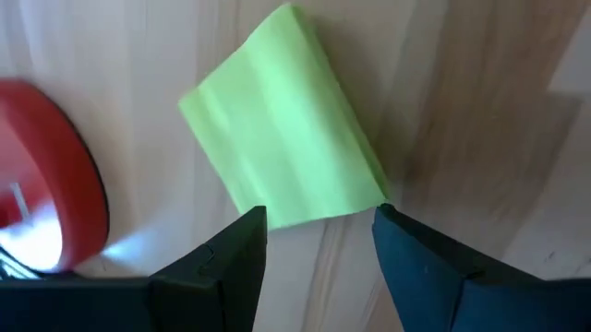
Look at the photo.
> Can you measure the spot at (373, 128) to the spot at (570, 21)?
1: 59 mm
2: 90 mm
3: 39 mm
1
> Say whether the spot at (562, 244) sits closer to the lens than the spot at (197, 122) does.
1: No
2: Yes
2
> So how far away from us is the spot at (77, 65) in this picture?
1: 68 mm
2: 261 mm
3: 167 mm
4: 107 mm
3
